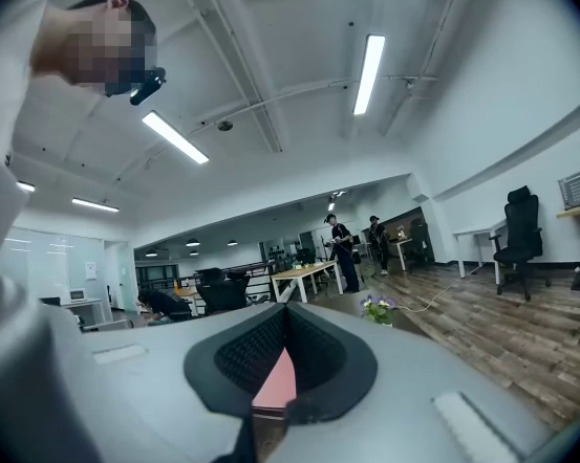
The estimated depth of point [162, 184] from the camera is 343.0cm.
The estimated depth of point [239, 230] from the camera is 544.3cm.
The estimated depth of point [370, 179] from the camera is 289.5cm.
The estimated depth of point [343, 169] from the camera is 301.3cm.
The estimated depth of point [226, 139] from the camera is 266.8cm.
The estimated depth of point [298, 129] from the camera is 279.5cm.
